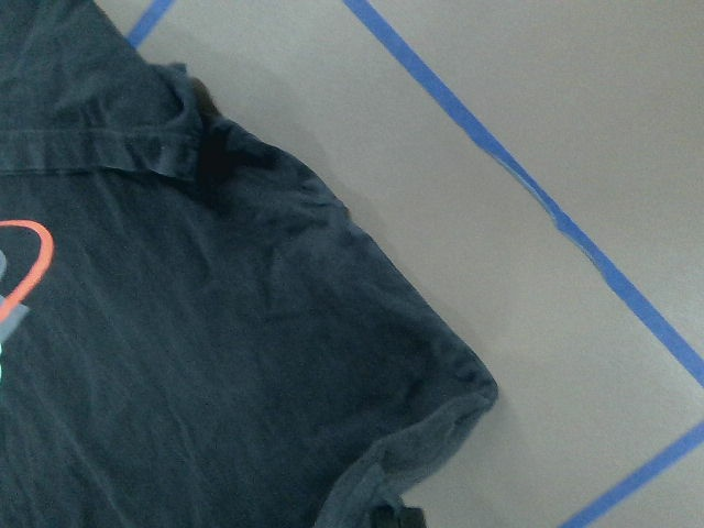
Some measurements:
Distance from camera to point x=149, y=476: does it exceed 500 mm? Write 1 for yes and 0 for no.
0
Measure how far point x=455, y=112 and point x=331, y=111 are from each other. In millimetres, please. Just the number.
72
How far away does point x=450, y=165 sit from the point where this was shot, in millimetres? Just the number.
293
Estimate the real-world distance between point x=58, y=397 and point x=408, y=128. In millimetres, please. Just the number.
292
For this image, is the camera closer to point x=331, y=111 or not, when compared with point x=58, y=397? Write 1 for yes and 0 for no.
1
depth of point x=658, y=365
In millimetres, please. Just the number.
290
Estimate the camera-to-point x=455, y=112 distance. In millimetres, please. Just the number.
288
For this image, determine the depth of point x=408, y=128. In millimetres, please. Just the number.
293
